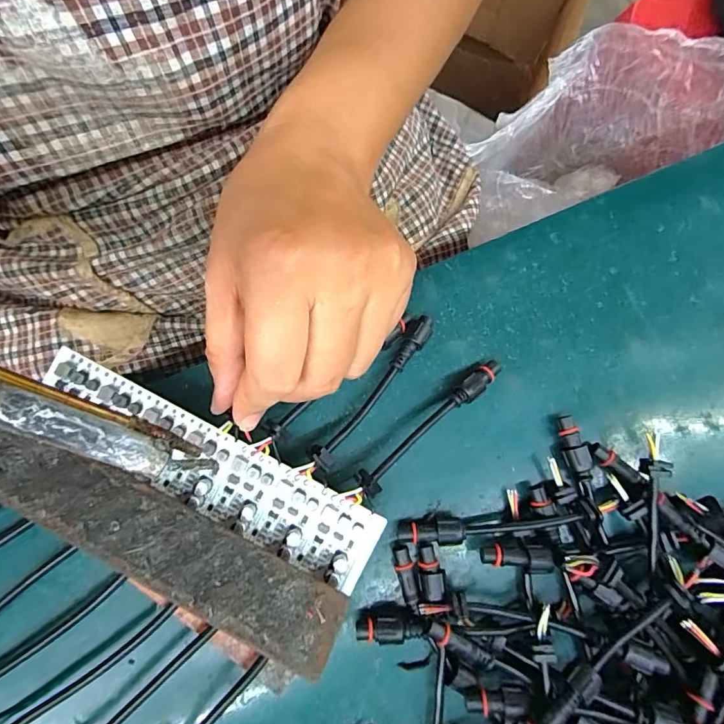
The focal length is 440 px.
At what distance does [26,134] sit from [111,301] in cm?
11.8

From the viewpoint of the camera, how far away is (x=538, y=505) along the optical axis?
222mm

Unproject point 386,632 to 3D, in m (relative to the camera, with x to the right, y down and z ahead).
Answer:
(0.011, 0.123, 0.204)

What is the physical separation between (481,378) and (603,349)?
0.078 metres

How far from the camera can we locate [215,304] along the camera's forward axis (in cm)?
18.0

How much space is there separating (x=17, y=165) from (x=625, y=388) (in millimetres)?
324

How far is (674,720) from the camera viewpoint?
19.0cm

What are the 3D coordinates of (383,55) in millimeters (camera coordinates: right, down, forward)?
(11, -149, 207)

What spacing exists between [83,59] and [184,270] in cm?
13.2

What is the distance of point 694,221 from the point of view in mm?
264

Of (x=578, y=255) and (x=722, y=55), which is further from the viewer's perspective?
(x=722, y=55)

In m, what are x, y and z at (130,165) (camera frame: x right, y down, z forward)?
(-0.128, -0.108, 0.233)

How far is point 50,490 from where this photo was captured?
17.6cm

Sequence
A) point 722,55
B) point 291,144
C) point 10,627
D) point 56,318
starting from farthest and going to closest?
point 722,55, point 56,318, point 10,627, point 291,144

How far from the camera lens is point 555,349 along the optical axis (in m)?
0.244

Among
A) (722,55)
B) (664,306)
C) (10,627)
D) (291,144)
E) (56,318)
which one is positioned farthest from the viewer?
(722,55)

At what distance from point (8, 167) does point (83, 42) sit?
7.4 cm

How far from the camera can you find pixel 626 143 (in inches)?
22.45

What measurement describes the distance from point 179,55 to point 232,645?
25.5 cm

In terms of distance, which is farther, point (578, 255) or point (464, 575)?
point (578, 255)

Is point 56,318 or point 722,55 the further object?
point 722,55

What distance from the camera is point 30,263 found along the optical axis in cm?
25.5

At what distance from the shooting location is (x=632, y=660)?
199mm
